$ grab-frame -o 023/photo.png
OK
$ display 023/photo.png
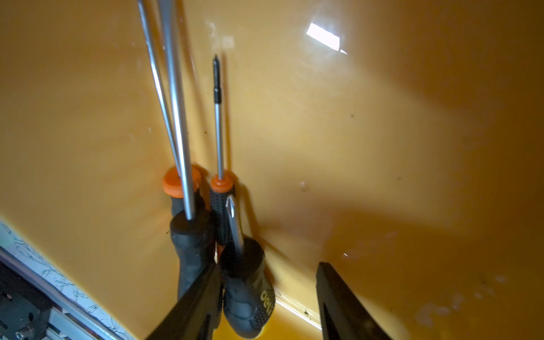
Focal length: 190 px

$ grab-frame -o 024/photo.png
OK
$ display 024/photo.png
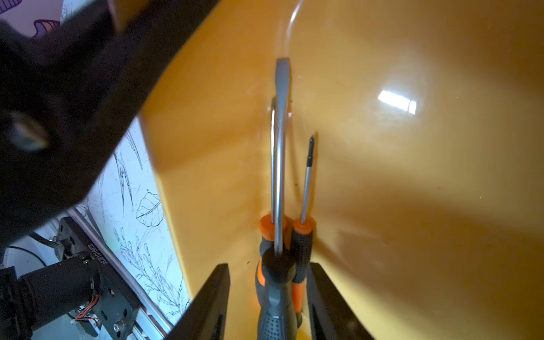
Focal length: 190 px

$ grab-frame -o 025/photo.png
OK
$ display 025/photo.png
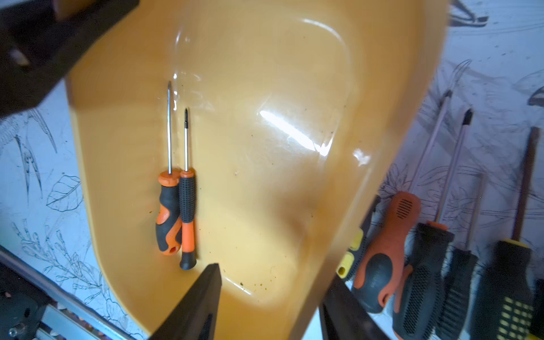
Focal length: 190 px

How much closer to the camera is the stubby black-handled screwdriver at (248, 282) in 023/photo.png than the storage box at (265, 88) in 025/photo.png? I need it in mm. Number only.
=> 32
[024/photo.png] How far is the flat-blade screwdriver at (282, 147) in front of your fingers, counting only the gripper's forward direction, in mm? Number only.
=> 37
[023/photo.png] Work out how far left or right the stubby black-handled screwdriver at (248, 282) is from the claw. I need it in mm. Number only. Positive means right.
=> -11
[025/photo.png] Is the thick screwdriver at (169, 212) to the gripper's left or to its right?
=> left
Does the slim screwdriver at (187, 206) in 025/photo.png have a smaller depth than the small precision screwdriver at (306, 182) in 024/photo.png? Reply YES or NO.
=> NO
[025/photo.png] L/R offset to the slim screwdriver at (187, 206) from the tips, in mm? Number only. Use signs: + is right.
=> -73
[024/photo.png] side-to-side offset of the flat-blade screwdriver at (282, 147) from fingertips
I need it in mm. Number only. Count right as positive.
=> +8
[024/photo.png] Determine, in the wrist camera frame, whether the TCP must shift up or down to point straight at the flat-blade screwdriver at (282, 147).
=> up
